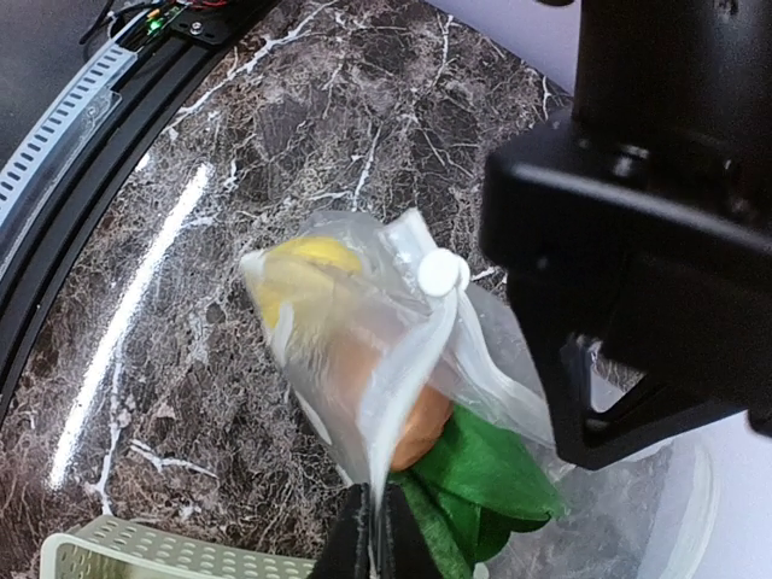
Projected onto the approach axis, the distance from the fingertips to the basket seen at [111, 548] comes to three centimetres.
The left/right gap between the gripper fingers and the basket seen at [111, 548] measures sixteen centimetres left.
